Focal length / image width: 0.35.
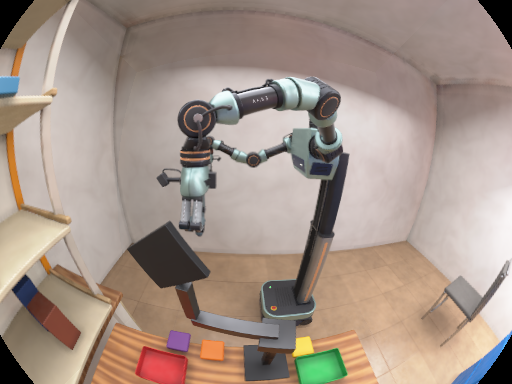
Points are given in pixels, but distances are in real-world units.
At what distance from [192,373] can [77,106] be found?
2.114m

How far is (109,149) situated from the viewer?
1545 mm

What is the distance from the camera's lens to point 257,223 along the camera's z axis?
2083 millimetres

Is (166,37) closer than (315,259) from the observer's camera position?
No

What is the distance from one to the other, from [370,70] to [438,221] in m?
2.575

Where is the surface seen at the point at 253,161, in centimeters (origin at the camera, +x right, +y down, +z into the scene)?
(-1.6, -19.4, 111.5)

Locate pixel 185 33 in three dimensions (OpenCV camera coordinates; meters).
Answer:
(-0.769, -1.729, 1.264)

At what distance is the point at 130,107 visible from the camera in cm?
149.7

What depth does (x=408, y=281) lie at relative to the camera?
154.8 cm

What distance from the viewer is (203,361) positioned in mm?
421

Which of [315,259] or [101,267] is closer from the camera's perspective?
[315,259]

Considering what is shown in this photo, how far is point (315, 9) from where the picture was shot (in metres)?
1.050

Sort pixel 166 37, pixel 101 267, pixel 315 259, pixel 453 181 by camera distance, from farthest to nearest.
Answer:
pixel 453 181 > pixel 101 267 > pixel 166 37 > pixel 315 259

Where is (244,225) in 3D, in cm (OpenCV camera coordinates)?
(-13.7, 40.0, 208.1)

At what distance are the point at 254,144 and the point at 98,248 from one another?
2.121 metres

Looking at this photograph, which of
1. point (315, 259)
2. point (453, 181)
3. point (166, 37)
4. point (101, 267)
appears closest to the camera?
point (315, 259)

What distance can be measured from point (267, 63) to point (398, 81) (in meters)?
1.859

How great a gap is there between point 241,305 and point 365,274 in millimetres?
1611

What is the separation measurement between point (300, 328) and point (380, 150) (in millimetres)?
2237

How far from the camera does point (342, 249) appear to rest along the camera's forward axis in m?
2.348

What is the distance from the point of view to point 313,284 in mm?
1156

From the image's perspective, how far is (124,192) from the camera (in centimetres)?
183.3

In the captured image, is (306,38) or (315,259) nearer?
(315,259)
